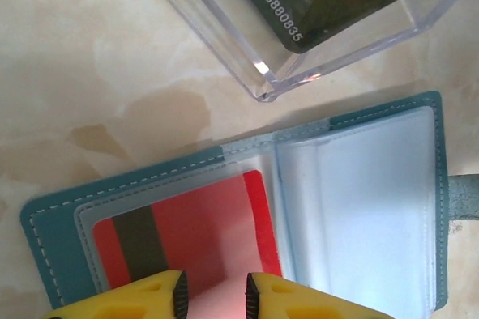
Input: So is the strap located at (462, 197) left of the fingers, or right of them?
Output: Right.
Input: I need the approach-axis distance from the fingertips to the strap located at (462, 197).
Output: 55 millimeters.
